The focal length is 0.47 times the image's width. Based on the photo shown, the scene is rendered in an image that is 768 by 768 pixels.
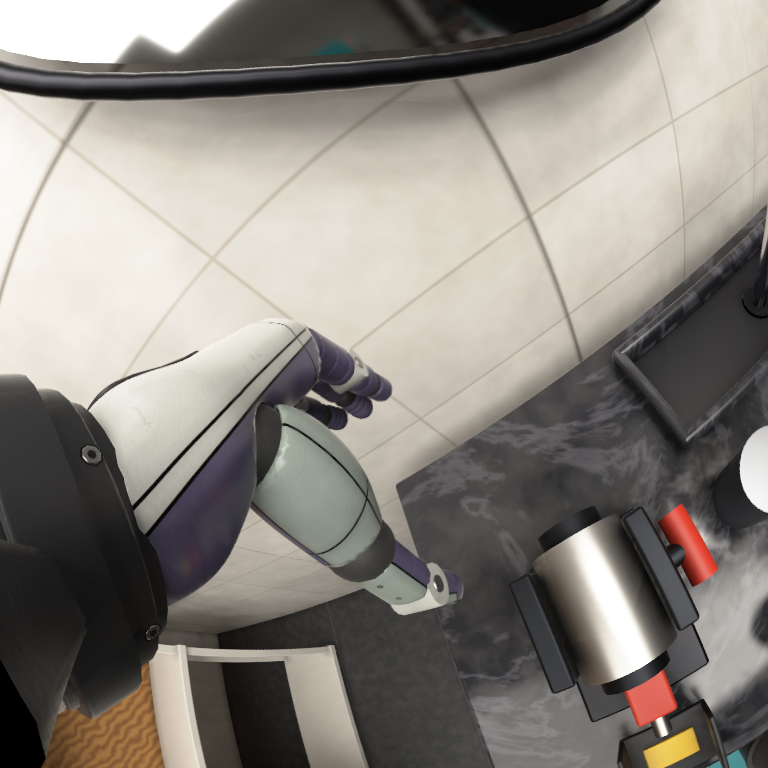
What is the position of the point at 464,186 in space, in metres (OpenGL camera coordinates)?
(0.092, 0.225, -0.362)

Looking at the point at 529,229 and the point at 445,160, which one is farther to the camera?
the point at 529,229

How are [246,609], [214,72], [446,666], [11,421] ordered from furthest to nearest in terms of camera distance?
[246,609] > [446,666] > [214,72] > [11,421]

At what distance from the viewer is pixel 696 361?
0.39m

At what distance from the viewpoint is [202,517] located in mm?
55

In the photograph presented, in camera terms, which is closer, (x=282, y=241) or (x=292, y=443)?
(x=292, y=443)

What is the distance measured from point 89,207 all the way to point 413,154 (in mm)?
349

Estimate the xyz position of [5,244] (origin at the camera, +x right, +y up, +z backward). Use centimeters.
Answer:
(-43.8, 16.1, -22.7)

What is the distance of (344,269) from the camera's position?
1.324ft

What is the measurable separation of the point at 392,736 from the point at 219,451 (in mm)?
1761

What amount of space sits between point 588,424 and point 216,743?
2611 mm

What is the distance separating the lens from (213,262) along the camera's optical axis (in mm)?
350

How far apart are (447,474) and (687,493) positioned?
373 millimetres

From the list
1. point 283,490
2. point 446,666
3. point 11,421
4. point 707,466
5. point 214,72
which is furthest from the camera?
point 446,666

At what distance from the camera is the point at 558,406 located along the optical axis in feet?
1.67

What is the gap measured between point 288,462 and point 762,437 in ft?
1.39

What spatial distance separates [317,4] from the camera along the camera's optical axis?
0.513 feet

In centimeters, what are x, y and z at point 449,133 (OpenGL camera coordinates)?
(6.9, 26.4, -31.3)

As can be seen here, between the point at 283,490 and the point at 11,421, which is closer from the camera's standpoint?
the point at 11,421

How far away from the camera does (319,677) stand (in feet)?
4.25

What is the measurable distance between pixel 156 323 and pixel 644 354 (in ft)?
2.23

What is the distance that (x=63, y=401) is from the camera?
0.145 ft

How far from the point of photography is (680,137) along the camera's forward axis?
335 millimetres
